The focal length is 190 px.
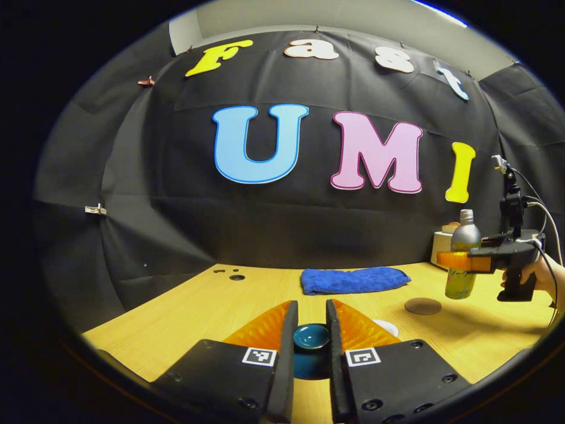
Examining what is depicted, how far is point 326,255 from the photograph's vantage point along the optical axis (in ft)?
2.249

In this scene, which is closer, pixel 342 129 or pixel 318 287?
pixel 318 287

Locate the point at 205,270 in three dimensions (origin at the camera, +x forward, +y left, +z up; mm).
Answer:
(729, 334, -270)

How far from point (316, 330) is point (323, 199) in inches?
22.63

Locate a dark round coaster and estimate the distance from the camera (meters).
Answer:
[422,305], 0.315 meters

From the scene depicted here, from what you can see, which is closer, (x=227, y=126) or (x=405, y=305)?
(x=405, y=305)

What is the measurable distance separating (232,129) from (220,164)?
0.142 meters

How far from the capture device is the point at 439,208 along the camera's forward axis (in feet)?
1.978

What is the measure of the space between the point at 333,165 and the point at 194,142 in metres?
0.512

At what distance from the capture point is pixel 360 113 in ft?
1.896

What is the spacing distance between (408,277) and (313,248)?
0.364 meters

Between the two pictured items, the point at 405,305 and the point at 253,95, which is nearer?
the point at 405,305

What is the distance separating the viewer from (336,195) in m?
0.639

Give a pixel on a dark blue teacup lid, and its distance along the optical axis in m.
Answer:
[311,337], 0.094 m

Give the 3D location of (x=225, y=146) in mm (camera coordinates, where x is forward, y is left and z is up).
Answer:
(597, 203, 250)

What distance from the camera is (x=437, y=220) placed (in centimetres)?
61.2

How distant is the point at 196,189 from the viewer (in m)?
0.637

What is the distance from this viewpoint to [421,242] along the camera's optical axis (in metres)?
0.638

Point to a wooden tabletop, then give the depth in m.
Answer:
(183, 312), 0.328 m

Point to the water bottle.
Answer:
(461, 285)

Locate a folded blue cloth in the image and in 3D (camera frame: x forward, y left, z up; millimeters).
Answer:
[353,280], at (534, -215, -244)

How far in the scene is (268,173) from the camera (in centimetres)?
62.1
